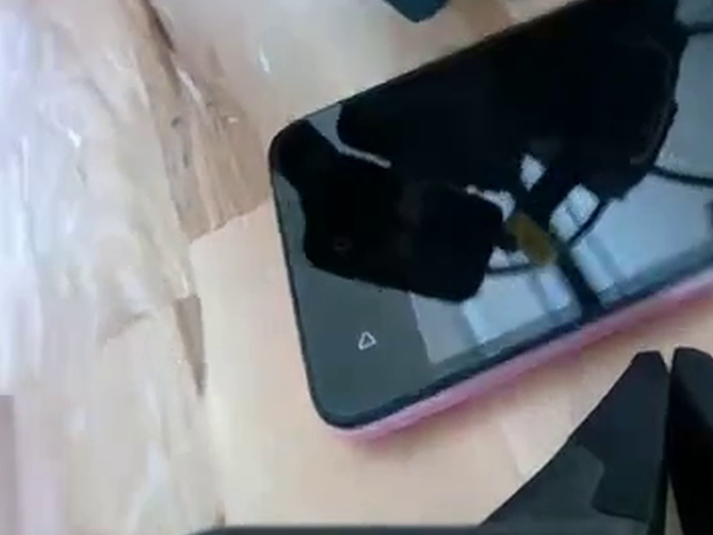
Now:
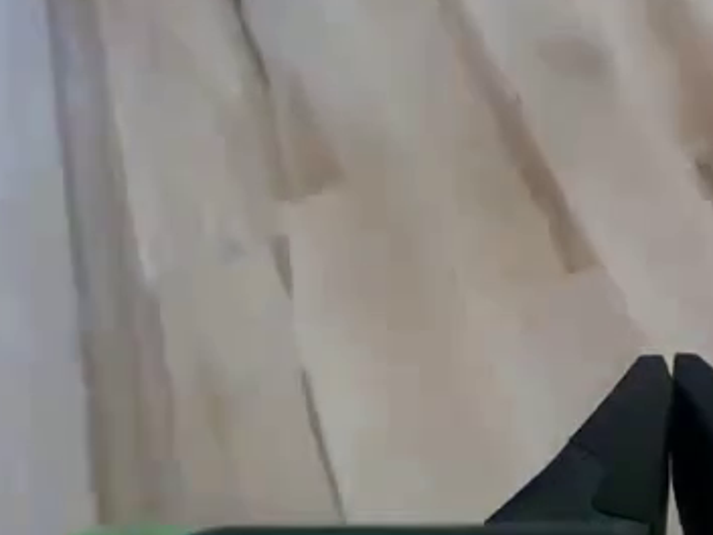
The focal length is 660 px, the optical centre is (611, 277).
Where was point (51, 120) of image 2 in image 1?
out of view
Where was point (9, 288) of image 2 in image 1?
out of view
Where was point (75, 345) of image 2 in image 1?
out of view
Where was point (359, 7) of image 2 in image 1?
out of view
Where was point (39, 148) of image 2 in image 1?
out of view
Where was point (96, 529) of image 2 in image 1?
out of view
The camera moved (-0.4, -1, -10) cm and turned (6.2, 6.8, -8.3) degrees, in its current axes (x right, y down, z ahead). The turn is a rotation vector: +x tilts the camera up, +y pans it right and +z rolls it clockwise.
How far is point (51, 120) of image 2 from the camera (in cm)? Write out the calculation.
Same point in image 1: out of view, so can't triangulate
Estimated depth ≈ 23.5 cm
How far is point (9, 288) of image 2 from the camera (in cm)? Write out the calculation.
Same point in image 1: out of view, so can't triangulate
Estimated depth ≈ 20.2 cm
